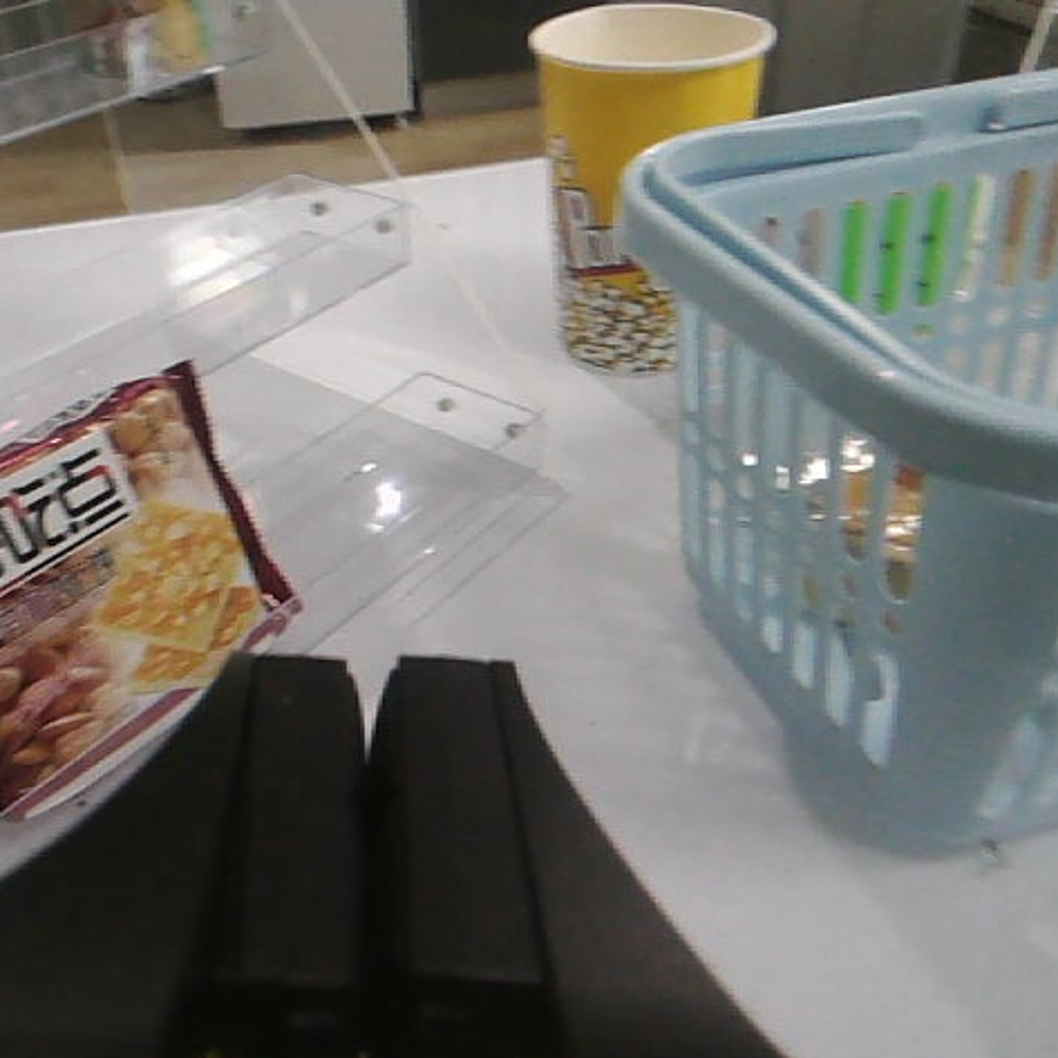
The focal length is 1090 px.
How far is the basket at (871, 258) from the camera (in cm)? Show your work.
True size ≈ 26.0 cm
Edges: (854, 104), (854, 806)
Apparent size = 806 − 104 = 702 px
Distance from the camera = focal length × true size / apparent size = 1090 × 26.0 / 702 = 40.4 cm
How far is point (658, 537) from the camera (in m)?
0.517
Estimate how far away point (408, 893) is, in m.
0.078
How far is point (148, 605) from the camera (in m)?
0.410
